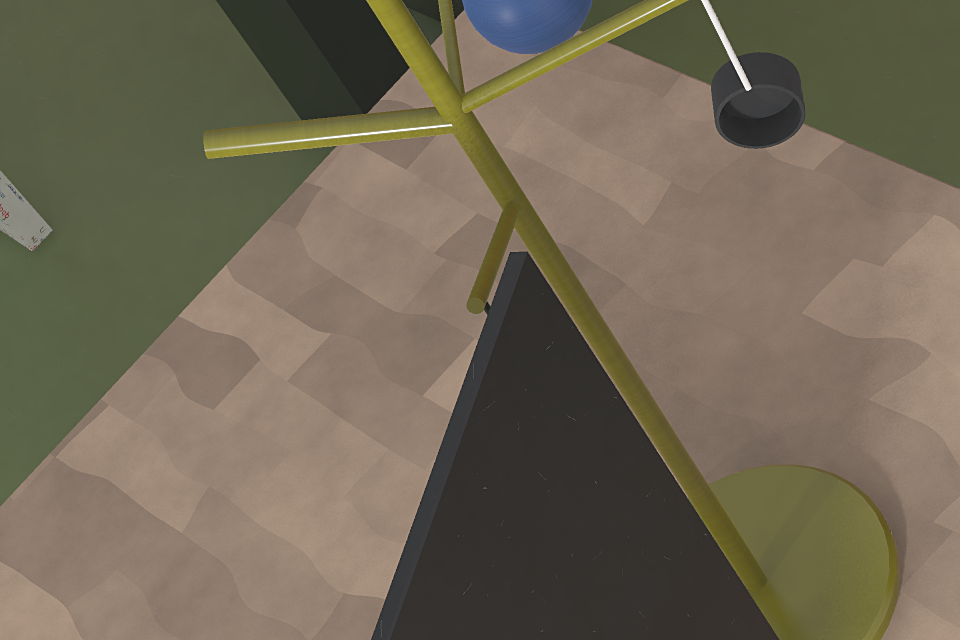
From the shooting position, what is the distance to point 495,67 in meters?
1.652

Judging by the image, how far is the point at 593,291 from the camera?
4.863 ft

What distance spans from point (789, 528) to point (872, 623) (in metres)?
0.083

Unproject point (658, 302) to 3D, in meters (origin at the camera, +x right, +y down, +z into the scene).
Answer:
(0.112, -0.011, 1.454)

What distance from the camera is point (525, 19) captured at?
1.135 metres

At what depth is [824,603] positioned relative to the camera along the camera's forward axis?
125.5cm

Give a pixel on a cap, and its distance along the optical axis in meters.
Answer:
(760,104), 1.019 meters

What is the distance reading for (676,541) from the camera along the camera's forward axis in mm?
1041

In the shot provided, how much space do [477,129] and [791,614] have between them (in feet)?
1.286

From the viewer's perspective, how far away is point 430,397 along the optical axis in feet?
4.876

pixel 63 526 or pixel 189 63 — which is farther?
pixel 189 63

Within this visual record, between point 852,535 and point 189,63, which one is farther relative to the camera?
point 189,63

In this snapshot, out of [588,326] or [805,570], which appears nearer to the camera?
[588,326]

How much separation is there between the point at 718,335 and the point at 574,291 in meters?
0.350

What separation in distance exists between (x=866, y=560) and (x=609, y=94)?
450 mm

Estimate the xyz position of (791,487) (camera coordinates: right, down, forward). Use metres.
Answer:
(0.176, 0.095, 1.309)

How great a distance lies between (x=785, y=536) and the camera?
4.236 ft

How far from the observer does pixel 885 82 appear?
2.606 meters
